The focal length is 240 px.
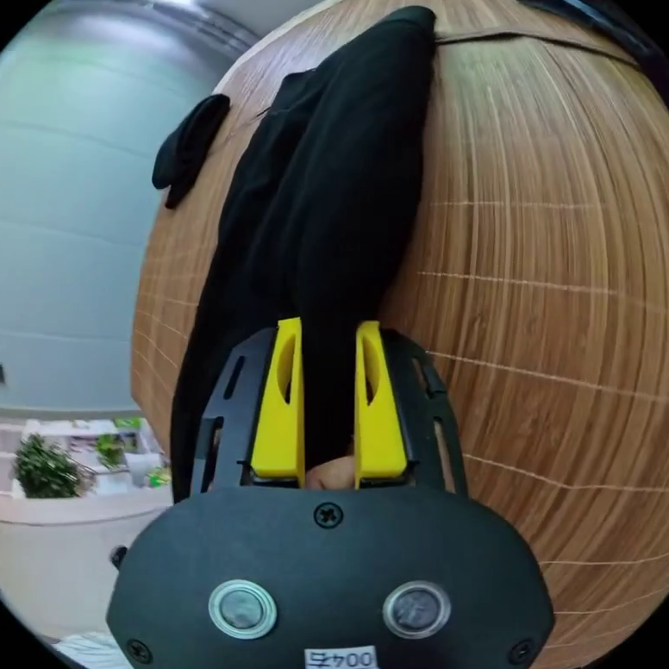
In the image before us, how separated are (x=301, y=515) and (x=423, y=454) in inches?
1.55

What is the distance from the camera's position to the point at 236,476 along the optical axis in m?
0.058

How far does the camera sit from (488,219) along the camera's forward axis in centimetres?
11.0

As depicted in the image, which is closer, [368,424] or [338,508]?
[338,508]

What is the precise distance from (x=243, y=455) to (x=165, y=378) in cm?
44.5

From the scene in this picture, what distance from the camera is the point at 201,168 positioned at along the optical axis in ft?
1.374

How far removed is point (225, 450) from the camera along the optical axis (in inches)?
2.50

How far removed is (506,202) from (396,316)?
0.095 meters

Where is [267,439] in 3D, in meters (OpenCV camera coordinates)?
(-0.020, 0.032, 0.068)

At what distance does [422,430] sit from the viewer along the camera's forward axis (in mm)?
71

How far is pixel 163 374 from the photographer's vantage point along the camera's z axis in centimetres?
40.2

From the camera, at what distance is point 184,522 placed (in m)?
0.040

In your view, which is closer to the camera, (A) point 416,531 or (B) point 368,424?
(A) point 416,531

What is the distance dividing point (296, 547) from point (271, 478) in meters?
0.025

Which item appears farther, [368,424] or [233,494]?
[368,424]

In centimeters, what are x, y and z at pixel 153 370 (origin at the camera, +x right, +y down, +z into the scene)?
(-41.6, 8.1, 46.0)

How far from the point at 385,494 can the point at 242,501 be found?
0.110 feet

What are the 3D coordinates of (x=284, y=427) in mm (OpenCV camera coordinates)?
(-16, 29, 71)

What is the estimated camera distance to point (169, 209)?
0.534 metres

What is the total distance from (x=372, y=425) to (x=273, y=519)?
0.041 metres

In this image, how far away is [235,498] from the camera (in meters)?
0.047
